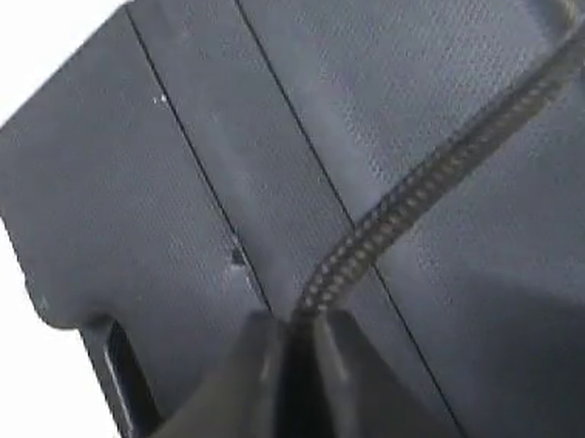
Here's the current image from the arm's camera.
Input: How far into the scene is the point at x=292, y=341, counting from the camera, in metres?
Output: It's roughly 0.113 metres from the lens.
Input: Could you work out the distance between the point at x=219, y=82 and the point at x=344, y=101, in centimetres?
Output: About 4.5 centimetres apart.
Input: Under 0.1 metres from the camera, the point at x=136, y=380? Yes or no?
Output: no
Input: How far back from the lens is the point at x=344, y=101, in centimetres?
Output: About 21.1 centimetres from the camera.
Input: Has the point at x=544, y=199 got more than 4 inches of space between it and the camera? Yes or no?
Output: yes
